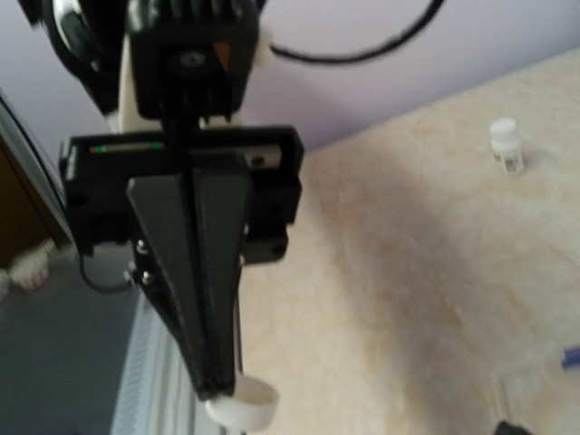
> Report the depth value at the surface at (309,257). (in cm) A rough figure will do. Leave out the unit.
51
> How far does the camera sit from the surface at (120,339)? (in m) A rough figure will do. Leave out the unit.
0.50
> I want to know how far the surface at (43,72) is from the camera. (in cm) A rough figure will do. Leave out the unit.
67
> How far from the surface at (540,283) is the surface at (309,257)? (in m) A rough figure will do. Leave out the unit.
0.24
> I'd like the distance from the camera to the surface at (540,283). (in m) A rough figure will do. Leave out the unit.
0.35
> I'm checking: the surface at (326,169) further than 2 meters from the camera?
Nope
